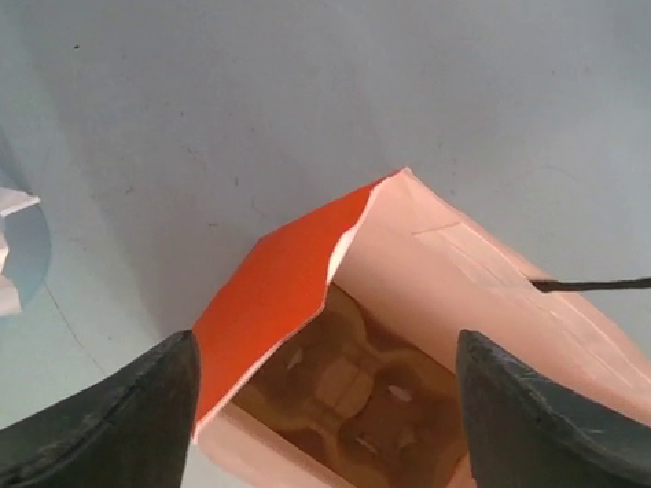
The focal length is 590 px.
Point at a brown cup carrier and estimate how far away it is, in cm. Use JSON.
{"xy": [352, 392], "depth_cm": 44.2}
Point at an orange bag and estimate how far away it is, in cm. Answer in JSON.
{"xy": [344, 447], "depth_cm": 43.7}
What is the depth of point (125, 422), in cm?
9.5
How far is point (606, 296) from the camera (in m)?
0.537
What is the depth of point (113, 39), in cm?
41.9
